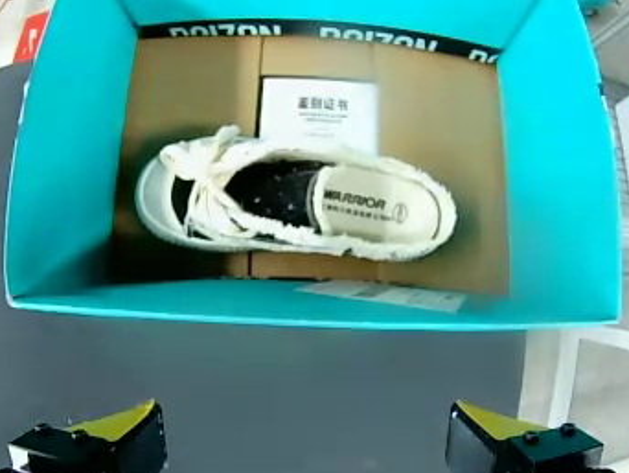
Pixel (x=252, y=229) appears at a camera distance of 0.250 metres.
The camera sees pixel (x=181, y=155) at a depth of 0.278 metres.
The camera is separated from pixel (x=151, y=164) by 0.297 metres.
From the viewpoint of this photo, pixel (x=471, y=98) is 0.360 metres away.
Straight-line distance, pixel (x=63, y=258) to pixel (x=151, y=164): 0.104 metres.
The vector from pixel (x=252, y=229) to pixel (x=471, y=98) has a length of 0.268 metres.
